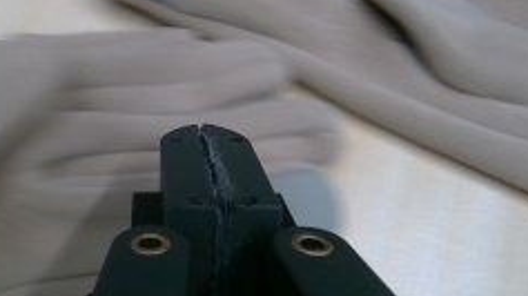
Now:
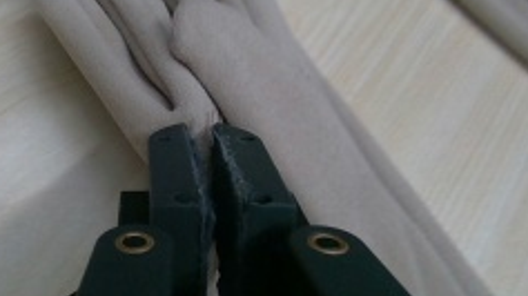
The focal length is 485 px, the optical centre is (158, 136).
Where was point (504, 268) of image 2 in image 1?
out of view
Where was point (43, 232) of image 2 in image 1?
out of view
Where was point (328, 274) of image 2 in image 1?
on the gripper
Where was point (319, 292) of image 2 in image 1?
on the gripper
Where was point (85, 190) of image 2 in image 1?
out of view
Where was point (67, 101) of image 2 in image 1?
out of view
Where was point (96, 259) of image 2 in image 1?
on the gripper
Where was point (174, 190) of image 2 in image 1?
on the gripper
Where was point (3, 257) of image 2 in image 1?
out of view
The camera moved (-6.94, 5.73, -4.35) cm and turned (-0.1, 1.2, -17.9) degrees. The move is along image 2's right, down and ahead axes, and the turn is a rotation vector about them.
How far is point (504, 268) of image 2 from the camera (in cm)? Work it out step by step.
Same point in image 1: out of view, so can't triangulate
Estimated depth: about 14.9 cm
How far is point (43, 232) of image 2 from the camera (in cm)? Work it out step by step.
Same point in image 1: out of view, so can't triangulate
Estimated depth: about 12.1 cm
